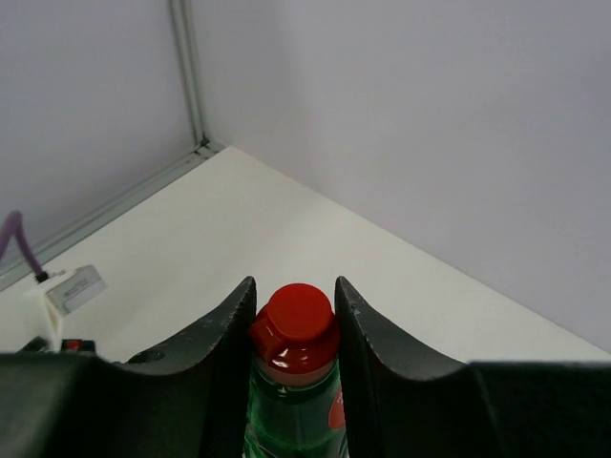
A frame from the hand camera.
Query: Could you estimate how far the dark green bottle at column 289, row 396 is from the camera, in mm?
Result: 120
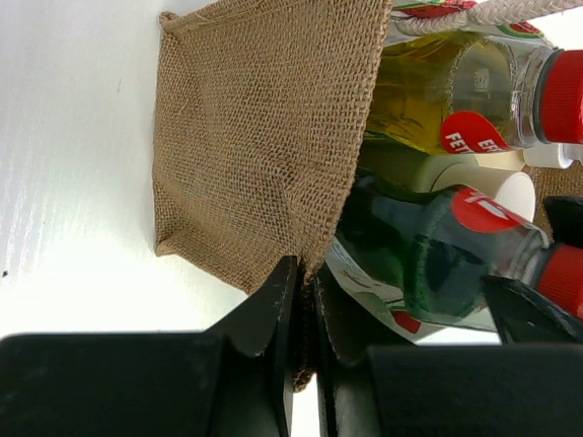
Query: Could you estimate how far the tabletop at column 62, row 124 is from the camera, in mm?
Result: 199
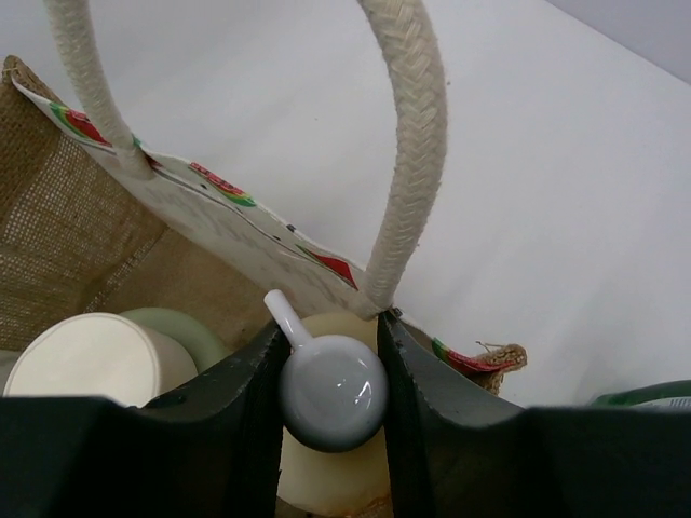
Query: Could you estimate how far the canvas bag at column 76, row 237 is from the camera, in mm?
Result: 204
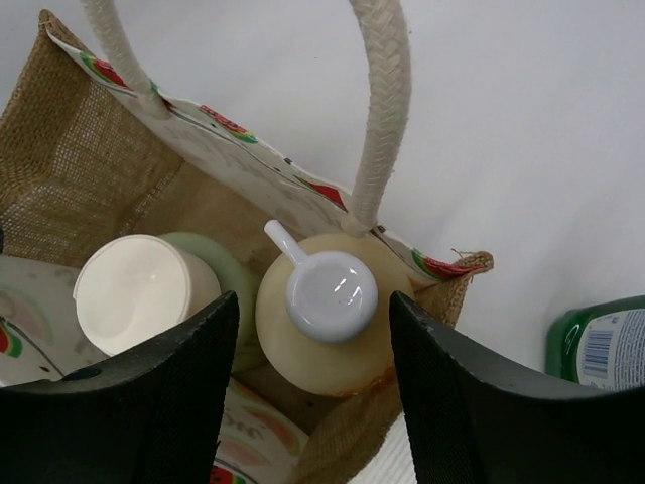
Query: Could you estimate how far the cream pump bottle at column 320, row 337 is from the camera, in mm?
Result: 130
